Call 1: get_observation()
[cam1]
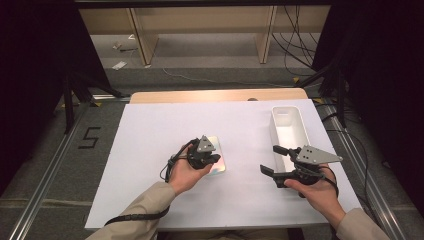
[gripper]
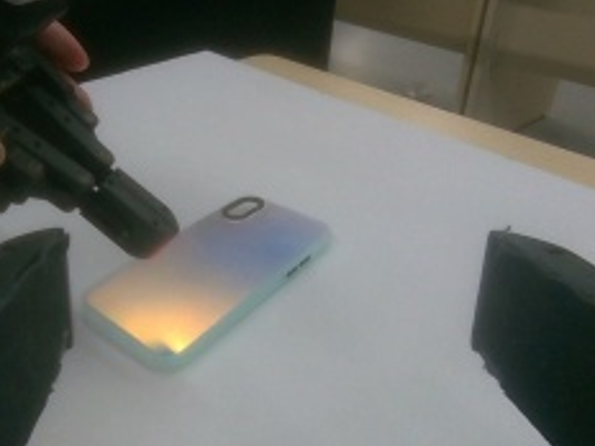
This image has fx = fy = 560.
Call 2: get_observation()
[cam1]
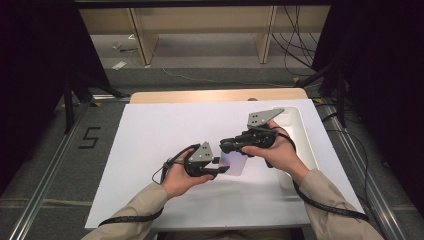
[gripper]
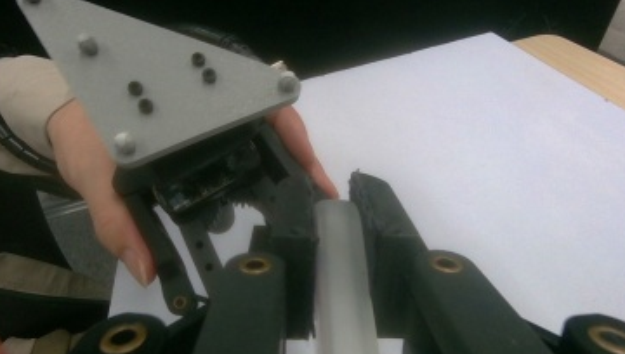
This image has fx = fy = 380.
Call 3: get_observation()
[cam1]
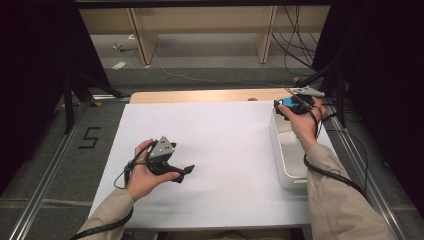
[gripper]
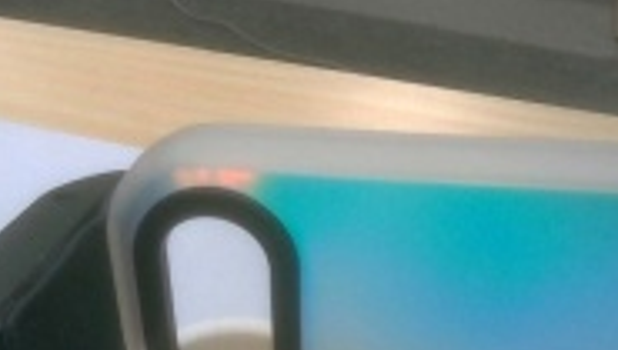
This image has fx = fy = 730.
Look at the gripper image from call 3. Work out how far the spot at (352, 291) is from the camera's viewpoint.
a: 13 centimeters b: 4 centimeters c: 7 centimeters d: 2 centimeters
c

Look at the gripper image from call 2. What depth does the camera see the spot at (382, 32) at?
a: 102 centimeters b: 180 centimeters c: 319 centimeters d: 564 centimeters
a

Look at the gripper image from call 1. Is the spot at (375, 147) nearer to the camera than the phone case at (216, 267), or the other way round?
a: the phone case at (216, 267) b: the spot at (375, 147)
a

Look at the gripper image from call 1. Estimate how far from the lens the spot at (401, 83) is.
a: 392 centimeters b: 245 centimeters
b

